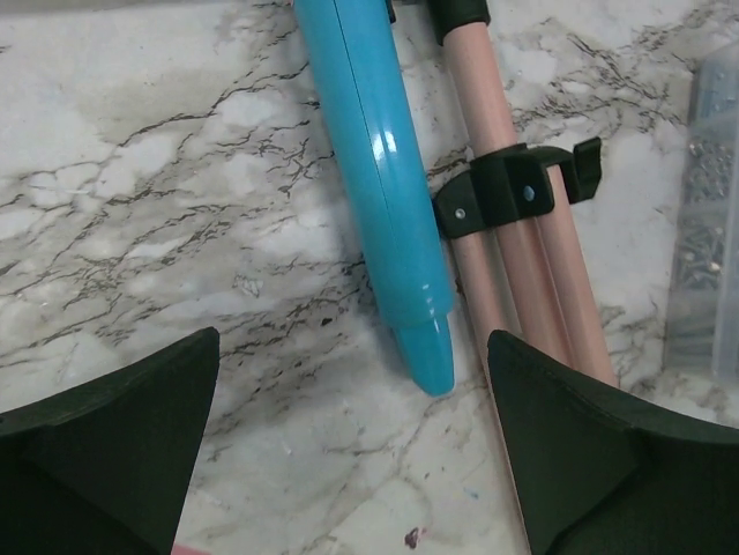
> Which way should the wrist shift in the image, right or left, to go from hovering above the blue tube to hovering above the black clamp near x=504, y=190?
right
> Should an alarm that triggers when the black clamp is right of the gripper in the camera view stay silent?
no
